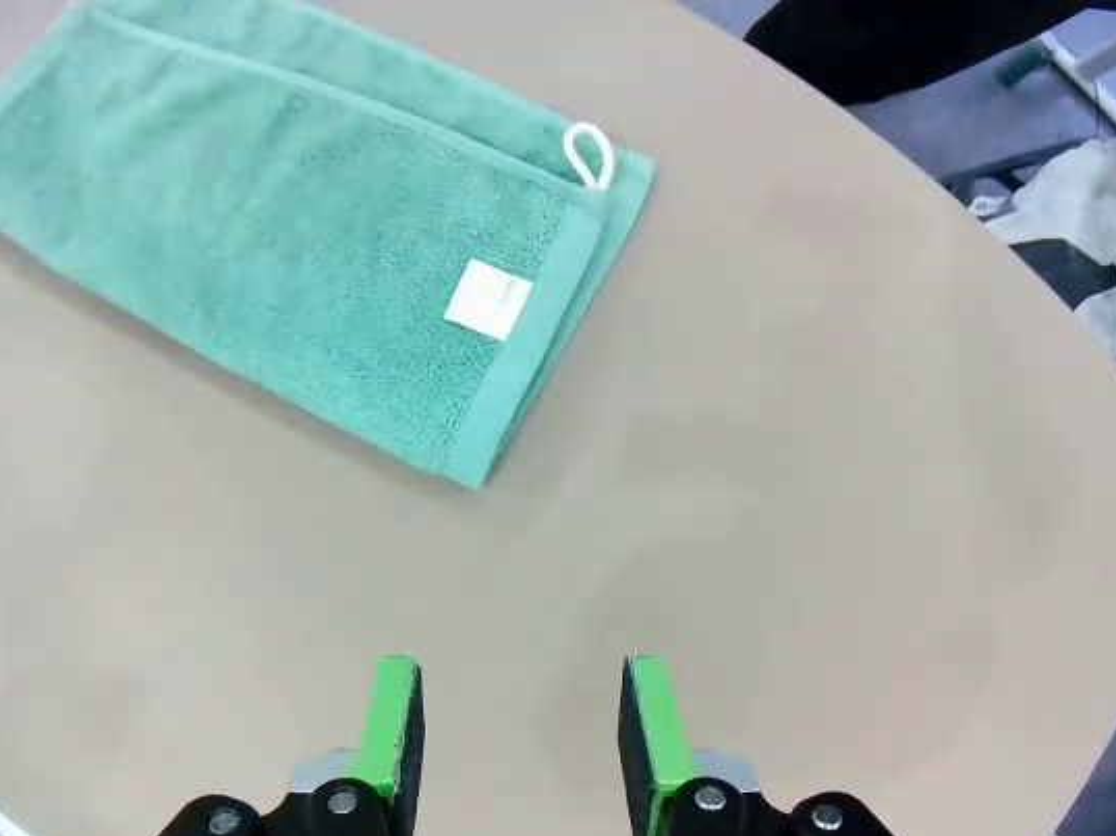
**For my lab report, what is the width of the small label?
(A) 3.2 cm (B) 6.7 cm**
(A)

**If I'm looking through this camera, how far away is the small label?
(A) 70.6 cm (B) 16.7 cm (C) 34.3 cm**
(C)

